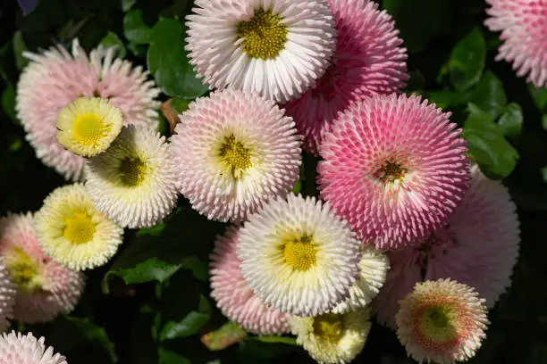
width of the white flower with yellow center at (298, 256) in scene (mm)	32
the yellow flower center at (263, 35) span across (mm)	13
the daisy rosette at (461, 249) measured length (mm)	51
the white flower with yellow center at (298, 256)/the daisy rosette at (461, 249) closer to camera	white flower with yellow center
